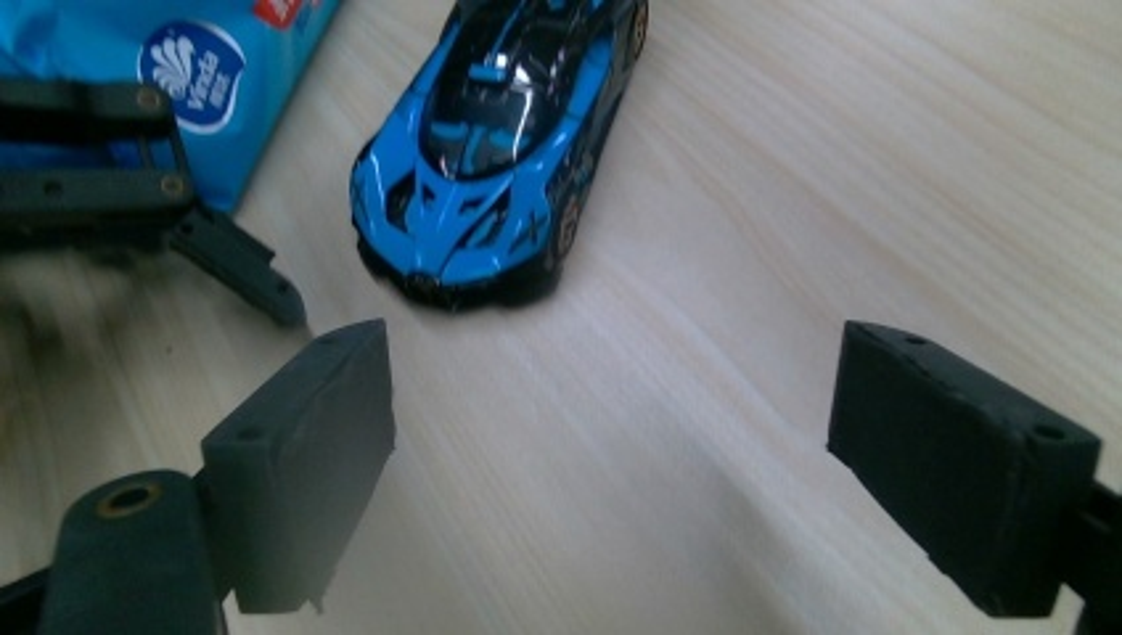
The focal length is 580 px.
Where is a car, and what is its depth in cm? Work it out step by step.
Pixel: (472, 173)
Endpoints: (397, 101), (594, 172)
Apparent size = sqrt((594 - 397)^2 + (172 - 101)^2) = 209 px
Real size: about 6.6 cm
Depth = focal length * real size / apparent size = 580 * 6.6 / 209 = 18.3 cm
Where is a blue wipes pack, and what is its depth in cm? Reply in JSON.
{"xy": [220, 48], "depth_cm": 18.8}
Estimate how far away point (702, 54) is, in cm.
21.2
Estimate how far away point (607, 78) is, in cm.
18.2
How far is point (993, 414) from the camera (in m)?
0.07
